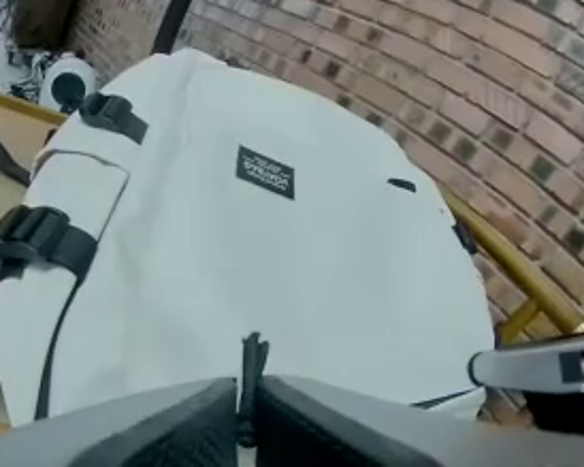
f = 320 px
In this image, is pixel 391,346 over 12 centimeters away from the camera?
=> Yes
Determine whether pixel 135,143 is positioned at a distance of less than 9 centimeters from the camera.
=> No
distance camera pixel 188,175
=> 18.5 centimeters
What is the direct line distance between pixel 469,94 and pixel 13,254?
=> 77.9 centimeters
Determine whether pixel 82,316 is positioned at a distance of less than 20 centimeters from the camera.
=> Yes
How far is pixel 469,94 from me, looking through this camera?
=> 62.1 centimeters
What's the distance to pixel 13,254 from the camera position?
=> 12.5 centimeters
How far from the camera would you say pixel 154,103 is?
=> 24.0 centimeters
